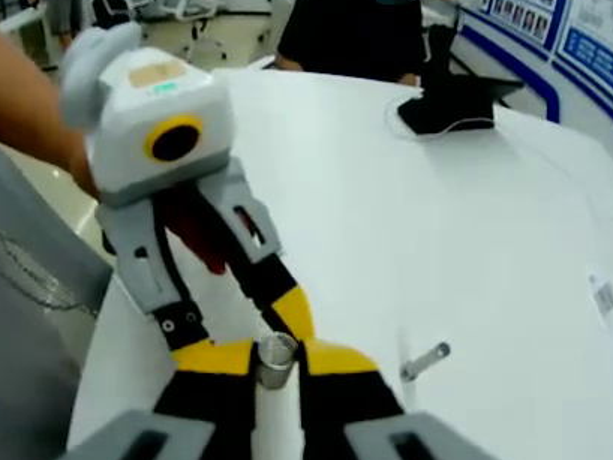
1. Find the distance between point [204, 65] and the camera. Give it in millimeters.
2406 millimeters
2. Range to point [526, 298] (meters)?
0.285 meters
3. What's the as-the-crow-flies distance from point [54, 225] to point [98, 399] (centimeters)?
14.3 centimeters
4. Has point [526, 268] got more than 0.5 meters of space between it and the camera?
no
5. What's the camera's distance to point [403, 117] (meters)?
0.482 meters
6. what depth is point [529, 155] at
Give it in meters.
0.494 meters
